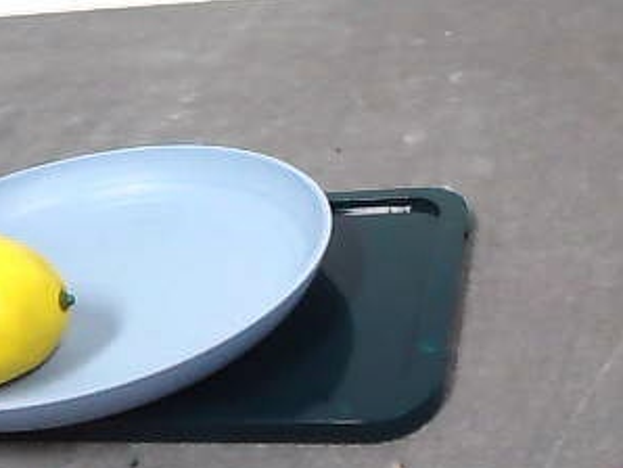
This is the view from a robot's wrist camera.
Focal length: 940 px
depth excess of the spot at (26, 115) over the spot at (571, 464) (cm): 33.4
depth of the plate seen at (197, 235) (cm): 42.1
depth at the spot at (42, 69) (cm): 69.1
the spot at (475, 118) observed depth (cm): 51.5
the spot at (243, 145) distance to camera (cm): 53.0
